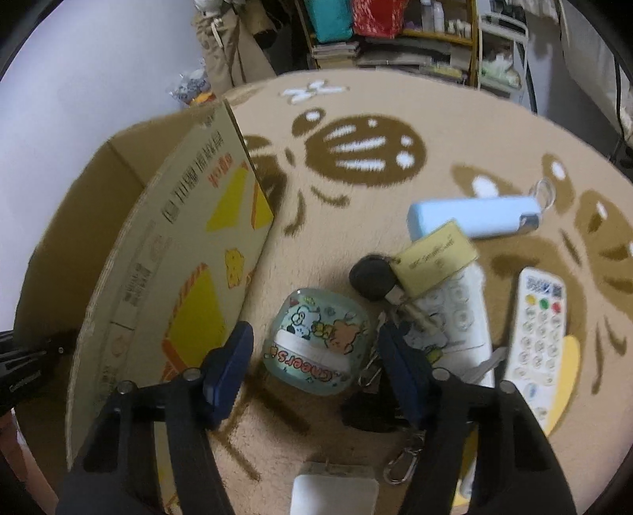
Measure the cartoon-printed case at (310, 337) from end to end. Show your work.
Physical span ≈ 5.4 cm
Edge pixels: (271, 320), (364, 361)
Span in pixels = sqrt((364 - 271)^2 + (361 - 320)^2) = 102 px
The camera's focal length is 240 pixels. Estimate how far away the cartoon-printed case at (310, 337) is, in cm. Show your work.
Distance from the camera = focal length * physical span / span in pixels = 240 * 5.4 / 102 = 12.7 cm
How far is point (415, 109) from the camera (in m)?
0.224
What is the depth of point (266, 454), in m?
0.113
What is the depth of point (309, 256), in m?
0.169
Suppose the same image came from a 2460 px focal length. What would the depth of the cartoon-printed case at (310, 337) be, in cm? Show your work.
Distance from the camera = focal length * physical span / span in pixels = 2460 * 5.4 / 102 = 130.2 cm
